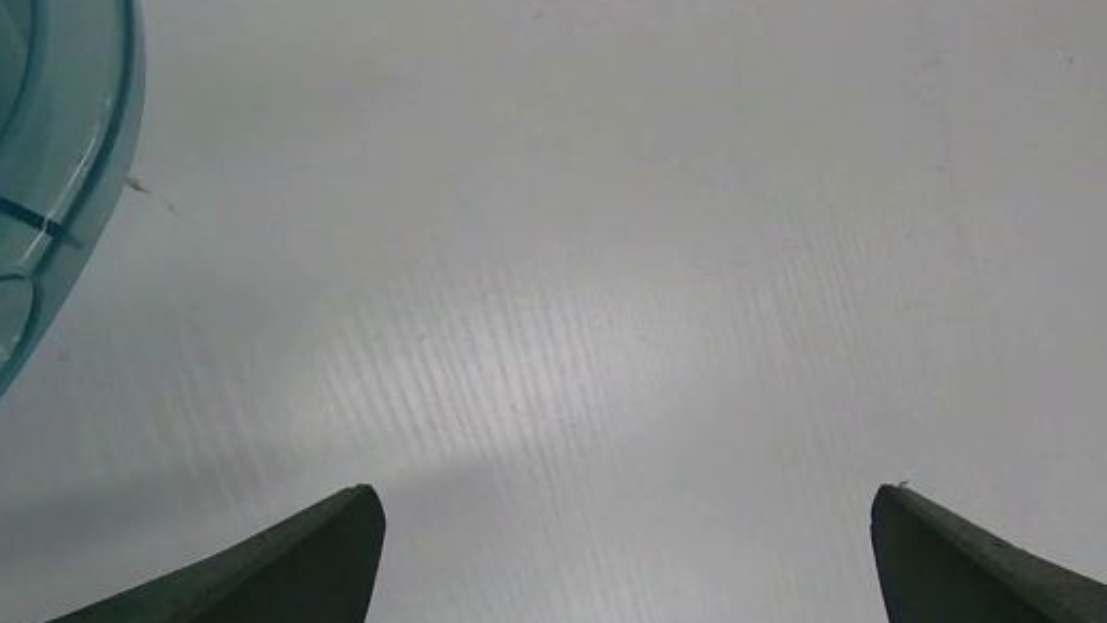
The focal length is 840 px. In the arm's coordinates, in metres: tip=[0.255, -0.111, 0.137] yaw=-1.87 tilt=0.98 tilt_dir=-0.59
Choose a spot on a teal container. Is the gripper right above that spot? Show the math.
Teal container: pixel (39, 1)
Spot straight below the gripper: (470, 474)
Gap right in the picture: about -0.099 m
Gap up in the picture: about 0.092 m
Picture right, in the arm's axes = (cos(yaw), sin(yaw)) = (cos(-1.87), sin(-1.87)) = (-0.295, -0.956)
Picture up, in the arm's axes = (-sin(yaw), cos(yaw)) = (0.956, -0.295)
Move = gap right * picture right + gap up * picture up = -0.099 * (-0.295, -0.956) + 0.092 * (0.956, -0.295) = (0.117, 0.068) m
New position = tip + move = (0.255, -0.111) + (0.117, 0.068) = (0.372, -0.043) m
Length of the move = sqrt(0.117^2 + 0.068^2) = 0.135 m
Lined up (within 0.02 m)? 0.135 >= 0.02, so no
